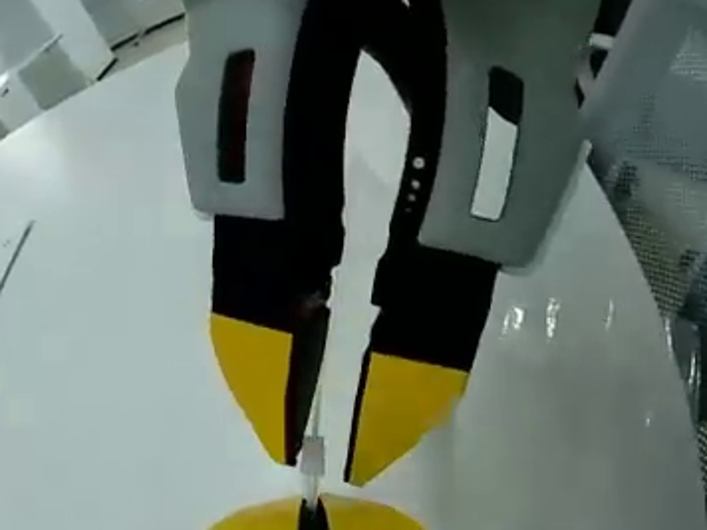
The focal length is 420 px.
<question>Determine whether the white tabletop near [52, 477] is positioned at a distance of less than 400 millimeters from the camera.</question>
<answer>Yes</answer>
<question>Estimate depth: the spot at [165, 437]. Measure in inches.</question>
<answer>About 8.2 inches</answer>
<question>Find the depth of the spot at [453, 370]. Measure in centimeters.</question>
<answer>About 8.7 centimeters</answer>
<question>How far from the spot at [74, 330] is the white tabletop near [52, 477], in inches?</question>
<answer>About 4.8 inches</answer>
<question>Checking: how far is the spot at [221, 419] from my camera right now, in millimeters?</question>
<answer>About 210 millimeters</answer>
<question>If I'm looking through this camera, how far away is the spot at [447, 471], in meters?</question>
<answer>About 0.173 meters</answer>
